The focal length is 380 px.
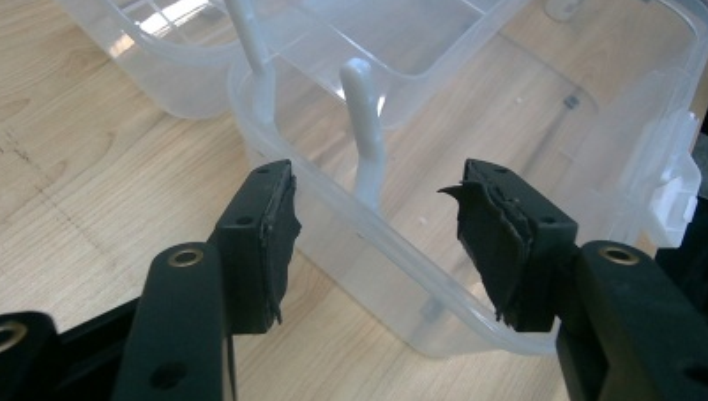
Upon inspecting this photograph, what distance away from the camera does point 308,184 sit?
0.516 ft

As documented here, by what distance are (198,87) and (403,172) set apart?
16.5 centimetres

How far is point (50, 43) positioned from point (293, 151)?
25.4 cm

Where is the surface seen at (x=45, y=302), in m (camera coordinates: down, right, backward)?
(0.055, -0.167, -0.204)

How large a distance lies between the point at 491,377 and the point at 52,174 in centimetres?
29.9

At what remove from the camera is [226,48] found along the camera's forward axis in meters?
0.303

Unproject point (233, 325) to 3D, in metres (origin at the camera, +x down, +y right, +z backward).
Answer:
(0.028, -0.026, -0.084)

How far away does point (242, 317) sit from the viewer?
0.084 m

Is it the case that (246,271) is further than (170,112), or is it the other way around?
(170,112)

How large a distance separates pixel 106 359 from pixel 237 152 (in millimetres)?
214

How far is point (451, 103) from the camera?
0.327m

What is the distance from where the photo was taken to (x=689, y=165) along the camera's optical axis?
241mm

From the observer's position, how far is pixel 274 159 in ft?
0.530

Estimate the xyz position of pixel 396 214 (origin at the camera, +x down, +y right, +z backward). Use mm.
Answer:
(10, 29, -268)

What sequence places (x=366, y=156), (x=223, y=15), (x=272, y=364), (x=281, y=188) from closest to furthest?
(x=281, y=188) → (x=366, y=156) → (x=272, y=364) → (x=223, y=15)

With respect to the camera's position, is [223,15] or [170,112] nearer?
[170,112]

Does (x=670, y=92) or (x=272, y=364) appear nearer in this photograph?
(x=272, y=364)

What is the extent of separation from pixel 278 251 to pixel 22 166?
0.240 m

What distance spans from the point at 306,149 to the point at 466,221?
0.184 meters

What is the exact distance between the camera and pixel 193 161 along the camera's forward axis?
0.258 m

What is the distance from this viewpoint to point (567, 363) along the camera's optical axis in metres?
0.074

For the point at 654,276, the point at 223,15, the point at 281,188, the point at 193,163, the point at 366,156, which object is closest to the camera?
the point at 654,276

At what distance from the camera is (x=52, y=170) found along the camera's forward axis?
0.777 feet
